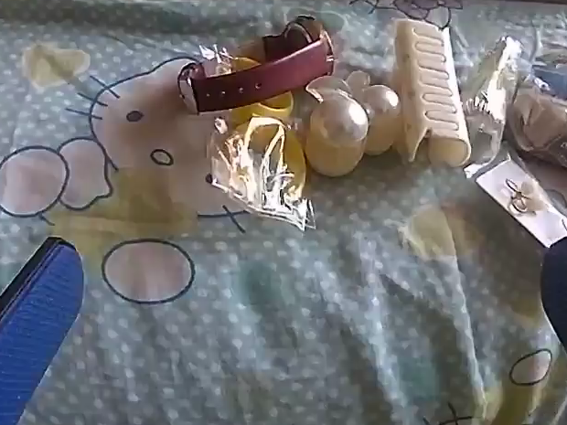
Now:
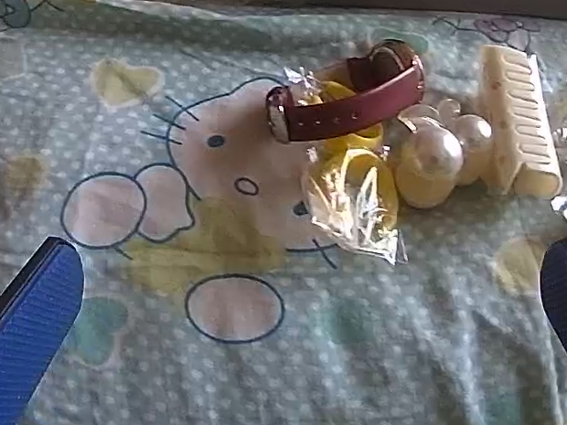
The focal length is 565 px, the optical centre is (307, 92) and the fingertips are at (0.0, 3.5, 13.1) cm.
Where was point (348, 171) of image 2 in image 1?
[252, 138]
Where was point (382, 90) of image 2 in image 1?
[286, 62]
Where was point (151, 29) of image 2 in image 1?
[79, 15]
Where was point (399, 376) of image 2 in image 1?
[308, 337]
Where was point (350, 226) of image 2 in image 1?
[254, 189]
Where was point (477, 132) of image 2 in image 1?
[385, 102]
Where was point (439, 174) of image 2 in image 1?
[344, 141]
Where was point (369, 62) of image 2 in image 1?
[284, 39]
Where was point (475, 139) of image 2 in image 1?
[382, 108]
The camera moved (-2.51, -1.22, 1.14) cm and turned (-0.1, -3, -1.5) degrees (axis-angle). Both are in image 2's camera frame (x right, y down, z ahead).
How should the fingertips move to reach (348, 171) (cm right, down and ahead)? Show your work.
Same point in image 1: (252, 138)
Lens distortion: small
With the camera's turn undone = (252, 138) rotated by (0.1, 3, 1.5) degrees = (281, 136)
Disparity in x = 281 - 348 = -67 px
Pixels from centre = 281 - 307 = -26 px
Depth = (focal length * move right - pixels from centre * move ahead) / disparity = (565 * (-2.51) - (-26) * 1.14) / (-67) = (-1418.15 - (-29.64)) / (-67) = -1388.51 / (-67) = 20.7 cm
Right of the camera = (x - centre x) * depth / focal length = (348 - 307) * 20.7 / 565 = 1.5 cm
Down from the camera = (y - centre y) * depth / focal length = (171 - 92) * 20.7 / 565 = 2.9 cm
From the fingertips = (right, down, depth) - fingertips = (1.5, 2.9, 20.7) - (0.0, 3.5, 13.1) = (1.5, -0.6, 7.6) cm
Would the fingertips close on that exact spot? no
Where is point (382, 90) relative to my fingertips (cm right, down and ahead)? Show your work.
Same point in image 1: (286, 62)
Lens distortion: small
With the camera's turn undone = (286, 62) rotated by (0.1, 3, 1.5) degrees = (316, 61)
Disparity in x = 316 - 382 = -66 px
Pixels from centre = 316 - 307 = 9 px
Depth = (focal length * move right - pixels from centre * move ahead) / disparity = (565 * (-2.51) - 9 * 1.14) / (-66) = (-1418.15 - 10.26) / (-66) = -1428.41 / (-66) = 21.6 cm
Right of the camera = (x - centre x) * depth / focal length = (382 - 307) * 21.6 / 565 = 2.9 cm
Down from the camera = (y - centre y) * depth / focal length = (90 - 92) * 21.6 / 565 = -0.1 cm
From the fingertips = (right, down, depth) - fingertips = (2.9, -0.1, 21.6) - (0.0, 3.5, 13.1) = (2.9, -3.6, 8.5) cm
Would the fingertips close on that exact spot? no
